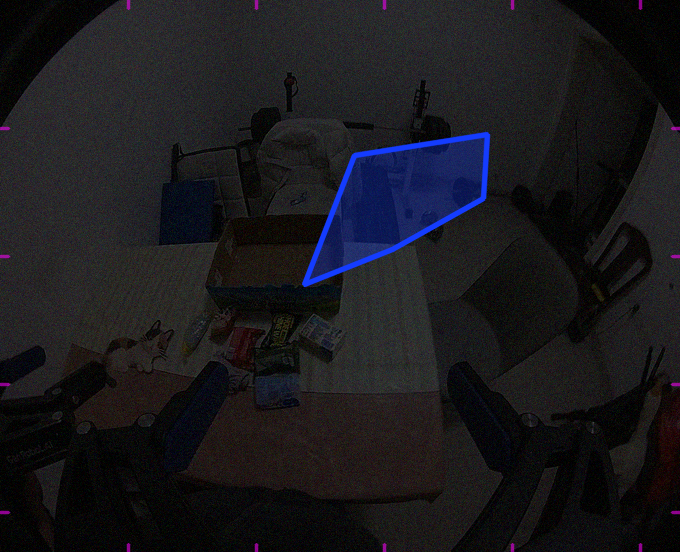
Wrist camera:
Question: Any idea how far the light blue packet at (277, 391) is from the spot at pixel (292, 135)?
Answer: About 1.26 m

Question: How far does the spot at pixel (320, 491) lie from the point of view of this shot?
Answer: About 0.47 m

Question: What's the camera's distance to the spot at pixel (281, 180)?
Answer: About 1.44 m

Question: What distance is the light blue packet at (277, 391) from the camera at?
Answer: About 0.60 m

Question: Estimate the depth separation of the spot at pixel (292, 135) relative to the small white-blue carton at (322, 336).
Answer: About 0.56 m

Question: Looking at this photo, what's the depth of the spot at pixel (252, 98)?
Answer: About 1.61 m

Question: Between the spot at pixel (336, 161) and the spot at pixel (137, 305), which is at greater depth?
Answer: The spot at pixel (336, 161)

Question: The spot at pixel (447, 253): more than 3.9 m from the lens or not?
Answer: No

